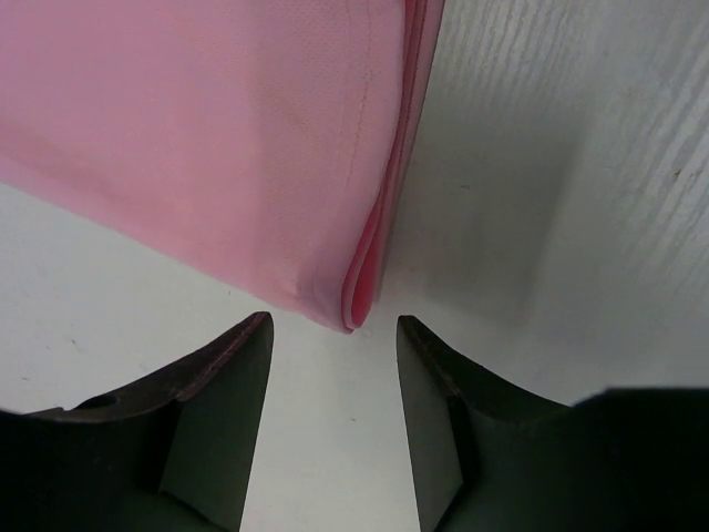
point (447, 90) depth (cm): 12
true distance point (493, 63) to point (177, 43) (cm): 11
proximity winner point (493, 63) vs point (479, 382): point (479, 382)
